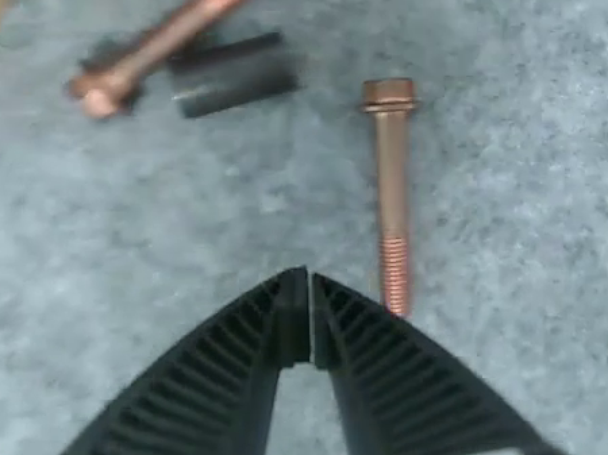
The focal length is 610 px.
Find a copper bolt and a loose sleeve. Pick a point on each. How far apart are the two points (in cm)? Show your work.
Copper bolt: pixel (389, 196), depth ≈ 18.7 cm
Loose sleeve: pixel (231, 76), depth ≈ 17.3 cm
Difference in the image plane ≈ 5.7 cm
Depth difference = 18.7 - 17.3 = 1.4 cm
Total distance = sqrt(difference in the image plane^2 + depth difference^2) = sqrt(5.7^2 + 1.4^2) = 5.9 cm
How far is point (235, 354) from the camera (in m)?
0.104
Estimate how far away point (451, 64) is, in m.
0.194
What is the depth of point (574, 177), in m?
0.200
